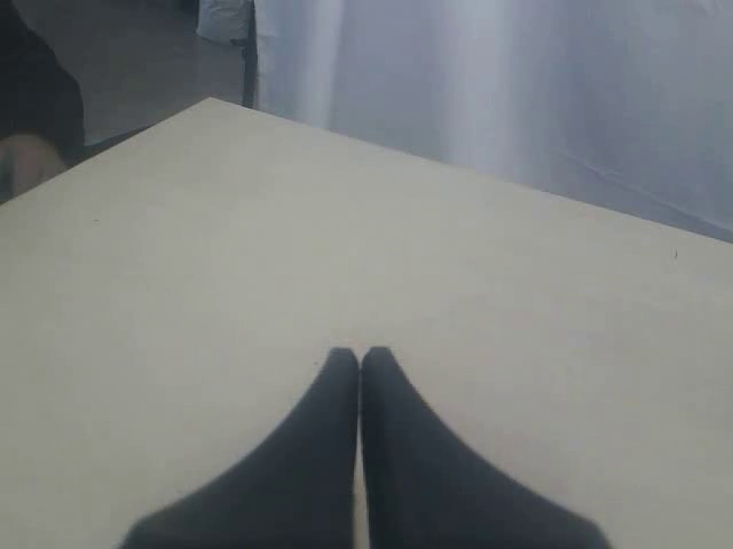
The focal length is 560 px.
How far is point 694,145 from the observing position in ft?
2.283

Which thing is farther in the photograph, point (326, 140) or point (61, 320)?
point (326, 140)

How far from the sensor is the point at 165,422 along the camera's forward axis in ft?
1.005

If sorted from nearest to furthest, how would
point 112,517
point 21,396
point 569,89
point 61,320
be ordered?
point 112,517 → point 21,396 → point 61,320 → point 569,89

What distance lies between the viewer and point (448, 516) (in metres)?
0.056

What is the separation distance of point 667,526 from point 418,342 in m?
0.179

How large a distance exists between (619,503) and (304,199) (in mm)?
349

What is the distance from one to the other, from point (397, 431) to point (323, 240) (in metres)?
0.406

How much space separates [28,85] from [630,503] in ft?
1.931

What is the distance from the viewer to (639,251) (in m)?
0.590

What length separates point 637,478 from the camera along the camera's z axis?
34.2cm

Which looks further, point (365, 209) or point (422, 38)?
point (422, 38)

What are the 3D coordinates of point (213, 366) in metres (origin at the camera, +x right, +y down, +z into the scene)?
(-0.092, 0.071, 0.344)

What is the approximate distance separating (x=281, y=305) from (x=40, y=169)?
268mm

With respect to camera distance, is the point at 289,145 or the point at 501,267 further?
the point at 289,145

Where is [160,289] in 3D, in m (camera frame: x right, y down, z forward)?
(-0.140, 0.028, 0.390)

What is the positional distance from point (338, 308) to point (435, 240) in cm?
14.7

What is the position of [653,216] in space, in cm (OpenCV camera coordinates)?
(38.1, -4.3, 75.0)

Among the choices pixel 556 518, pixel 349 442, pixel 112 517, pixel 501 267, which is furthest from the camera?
pixel 501 267

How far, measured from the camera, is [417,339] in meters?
0.403

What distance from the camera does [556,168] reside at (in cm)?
76.9

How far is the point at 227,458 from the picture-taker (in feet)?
0.973

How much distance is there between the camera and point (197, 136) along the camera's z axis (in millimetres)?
594
